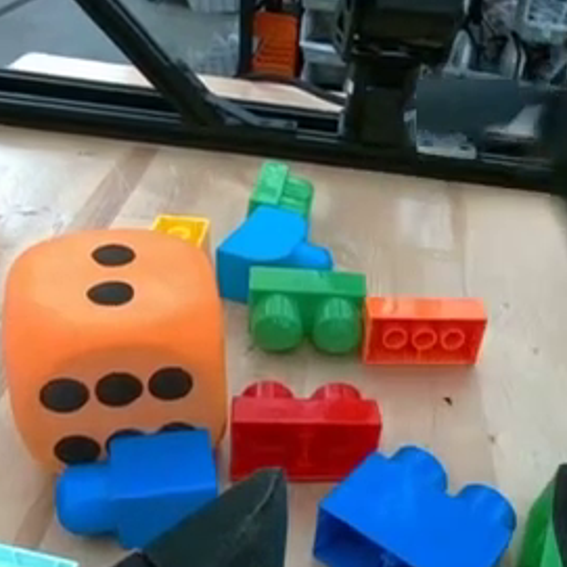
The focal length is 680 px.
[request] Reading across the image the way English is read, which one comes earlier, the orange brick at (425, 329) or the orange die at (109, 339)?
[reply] the orange die
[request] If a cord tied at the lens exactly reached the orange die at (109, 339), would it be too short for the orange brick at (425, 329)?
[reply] yes
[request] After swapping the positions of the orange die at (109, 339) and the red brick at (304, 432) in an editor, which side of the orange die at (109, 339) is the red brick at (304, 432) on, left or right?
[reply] left
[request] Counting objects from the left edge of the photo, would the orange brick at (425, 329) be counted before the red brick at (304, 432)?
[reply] no
